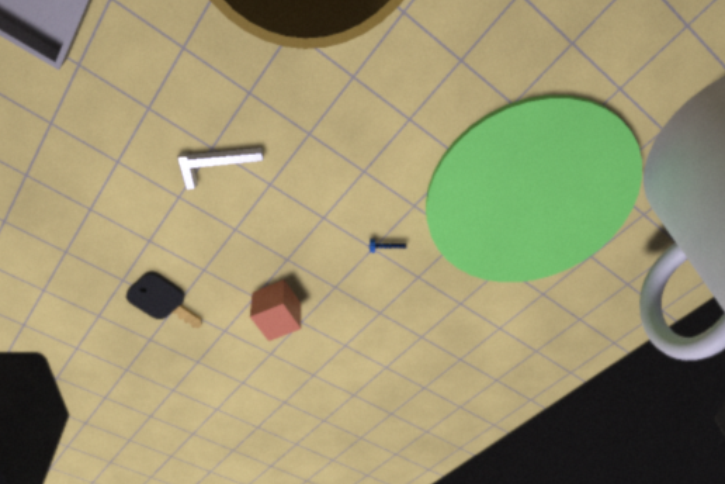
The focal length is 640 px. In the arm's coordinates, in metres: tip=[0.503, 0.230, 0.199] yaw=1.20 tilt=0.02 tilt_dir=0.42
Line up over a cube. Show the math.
Cube: at (276, 310)
Going straight down, the gripper lands at: (350, 37)
Offset right in the picture ≈ -0.032 m
Offset up in the picture ≈ -0.157 m
Picture right, in the arm's axes = (cos(yaw), sin(yaw)) = (cos(1.20), sin(1.20)) = (0.362, 0.932)
Picture up, in the arm's axes = (-sin(yaw), cos(yaw)) = (-0.932, 0.362)
Move = offset right × picture right + offset up × picture up = -0.032 × (0.362, 0.932) + (-0.157) × (-0.932, 0.362) = (0.135, -0.087) m
Target = tip + move = (0.503, 0.230) + (0.135, -0.087) = (0.638, 0.143) m
Length of the move = √(0.135² + (-0.087)²) = 0.161 m
Lined up before the move (within 0.02 m)? 0.161 ≥ 0.02, so no
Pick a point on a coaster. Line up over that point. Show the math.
Coaster: at (533, 189)
Going straight down, the gripper lands at: (350, 37)
Offset right in the picture ≈ 0.094 m
Offset up in the picture ≈ -0.095 m
Picture right, in the arm's axes = (cos(yaw), sin(yaw)) = (cos(1.20), sin(1.20)) = (0.362, 0.932)
Picture up, in the arm's axes = (-sin(yaw), cos(yaw)) = (-0.932, 0.362)
Move = offset right × picture right + offset up × picture up = 0.094 × (0.362, 0.932) + (-0.095) × (-0.932, 0.362) = (0.123, 0.053) m
Target = tip + move = (0.503, 0.230) + (0.123, 0.053) = (0.626, 0.283) m
Length of the move = √(0.123² + 0.053²) = 0.134 m
Lined up before the move (within 0.02 m)? 0.134 ≥ 0.02, so no
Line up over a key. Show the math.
Key: at (160, 298)
Going straight down, the gripper lands at: (350, 37)
Offset right in the picture ≈ -0.096 m
Offset up in the picture ≈ -0.163 m
Picture right, in the arm's axes = (cos(yaw), sin(yaw)) = (cos(1.20), sin(1.20)) = (0.362, 0.932)
Picture up, in the arm's axes = (-sin(yaw), cos(yaw)) = (-0.932, 0.362)
Move = offset right × picture right + offset up × picture up = -0.096 × (0.362, 0.932) + (-0.163) × (-0.932, 0.362) = (0.117, -0.148) m
Target = tip + move = (0.503, 0.230) + (0.117, -0.148) = (0.620, 0.082) m
Length of the move = √(0.117² + (-0.148)²) = 0.189 m
Lined up before the move (within 0.02 m)? 0.189 ≥ 0.02, so no
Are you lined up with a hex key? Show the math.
Hex key: at (211, 159)
Going straight down, the gripper lands at: (350, 37)
Offset right in the picture ≈ -0.058 m
Offset up in the picture ≈ -0.077 m
Picture right, in the arm's axes = (cos(yaw), sin(yaw)) = (cos(1.20), sin(1.20)) = (0.362, 0.932)
Picture up, in the arm's axes = (-sin(yaw), cos(yaw)) = (-0.932, 0.362)
Move = offset right × picture right + offset up × picture up = -0.058 × (0.362, 0.932) + (-0.077) × (-0.932, 0.362) = (0.051, -0.082) m
Target = tip + move = (0.503, 0.230) + (0.051, -0.082) = (0.554, 0.148) m
Length of the move = √(0.051² + (-0.082)²) = 0.097 m
Lined up (within 0.02 m)? 0.097 ≥ 0.02, so no
